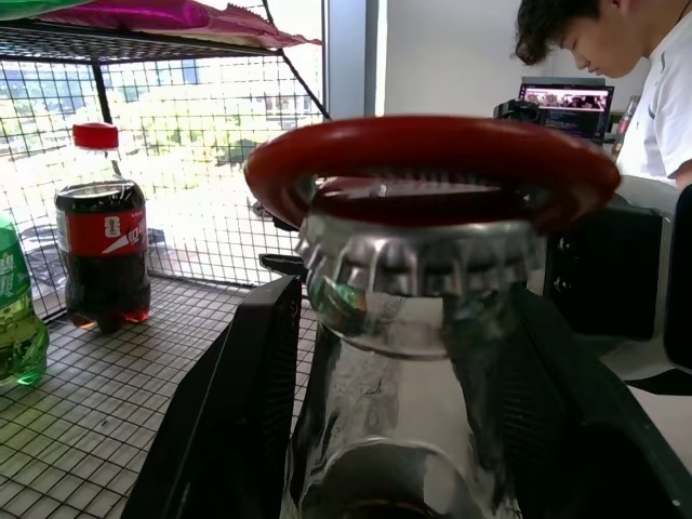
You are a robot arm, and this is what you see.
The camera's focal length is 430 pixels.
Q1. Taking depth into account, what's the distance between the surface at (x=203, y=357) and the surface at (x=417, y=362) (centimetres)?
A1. They're about 3.7 cm apart.

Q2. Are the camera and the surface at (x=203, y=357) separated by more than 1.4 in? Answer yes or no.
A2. Yes

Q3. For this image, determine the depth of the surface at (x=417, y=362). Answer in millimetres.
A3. 77 mm, roughly.

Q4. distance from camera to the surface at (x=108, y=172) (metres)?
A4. Around 0.313 m.

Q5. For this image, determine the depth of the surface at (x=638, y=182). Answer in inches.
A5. Somewhere near 4.8 in.

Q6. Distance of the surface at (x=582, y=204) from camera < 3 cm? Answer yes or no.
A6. No

